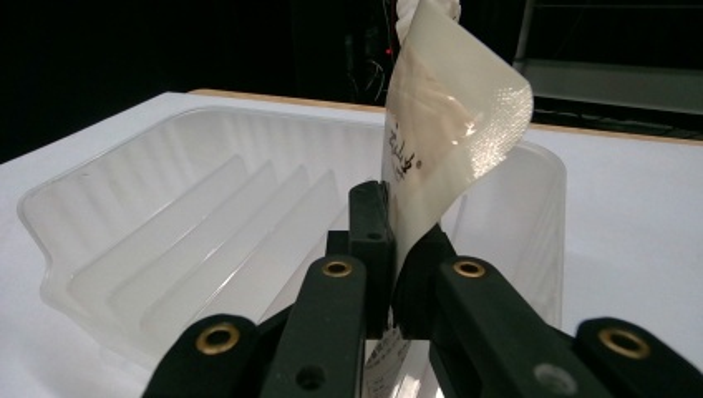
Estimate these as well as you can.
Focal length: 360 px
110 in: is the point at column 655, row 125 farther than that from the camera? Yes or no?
No
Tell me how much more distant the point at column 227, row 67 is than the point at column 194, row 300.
43.8 in
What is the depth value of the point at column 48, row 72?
33.6 in
